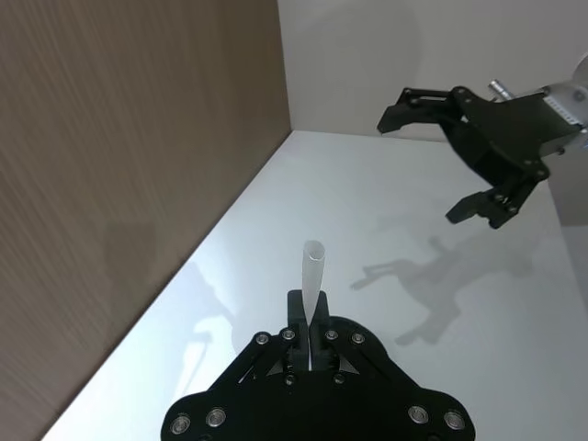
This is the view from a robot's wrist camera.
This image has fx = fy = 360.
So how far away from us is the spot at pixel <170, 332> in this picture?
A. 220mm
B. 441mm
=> B
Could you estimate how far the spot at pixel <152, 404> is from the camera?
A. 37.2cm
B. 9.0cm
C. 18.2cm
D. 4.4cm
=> A
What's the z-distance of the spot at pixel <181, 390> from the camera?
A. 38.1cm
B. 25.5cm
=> A
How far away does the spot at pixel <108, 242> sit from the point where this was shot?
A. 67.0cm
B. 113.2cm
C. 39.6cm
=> C
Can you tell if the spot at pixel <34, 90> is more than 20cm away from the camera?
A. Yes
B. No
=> A
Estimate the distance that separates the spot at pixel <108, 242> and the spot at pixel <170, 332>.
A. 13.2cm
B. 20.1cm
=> A
